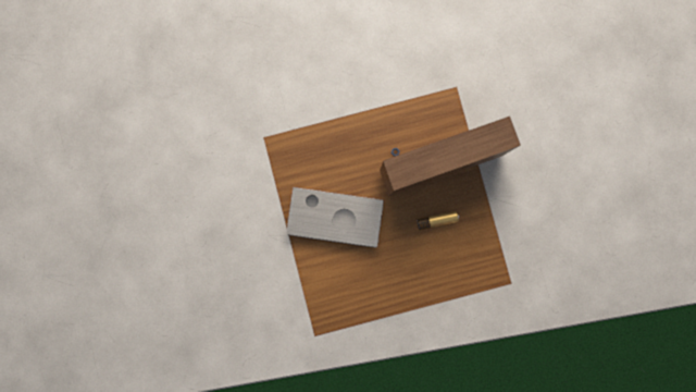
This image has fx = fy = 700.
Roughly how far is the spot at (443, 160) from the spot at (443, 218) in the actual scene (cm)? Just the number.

10.3

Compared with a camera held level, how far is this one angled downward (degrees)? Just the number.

86

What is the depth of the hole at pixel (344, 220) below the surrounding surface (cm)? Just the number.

0.7

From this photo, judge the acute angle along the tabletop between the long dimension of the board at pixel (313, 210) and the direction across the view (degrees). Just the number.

8

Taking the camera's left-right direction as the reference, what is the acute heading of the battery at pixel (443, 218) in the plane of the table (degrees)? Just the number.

12

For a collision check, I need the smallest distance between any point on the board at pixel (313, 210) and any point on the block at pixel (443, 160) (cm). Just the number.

1.0

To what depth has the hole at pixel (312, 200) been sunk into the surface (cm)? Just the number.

1.3

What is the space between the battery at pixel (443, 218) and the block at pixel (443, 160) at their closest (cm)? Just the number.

3.9

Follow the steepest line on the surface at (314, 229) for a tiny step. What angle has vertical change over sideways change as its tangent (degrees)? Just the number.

0

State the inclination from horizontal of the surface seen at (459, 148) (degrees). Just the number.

0

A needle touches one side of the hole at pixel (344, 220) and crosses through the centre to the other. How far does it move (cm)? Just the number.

2.9

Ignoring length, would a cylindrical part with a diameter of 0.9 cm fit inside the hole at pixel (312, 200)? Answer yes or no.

yes

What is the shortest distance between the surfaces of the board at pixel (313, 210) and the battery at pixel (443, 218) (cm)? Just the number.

4.5

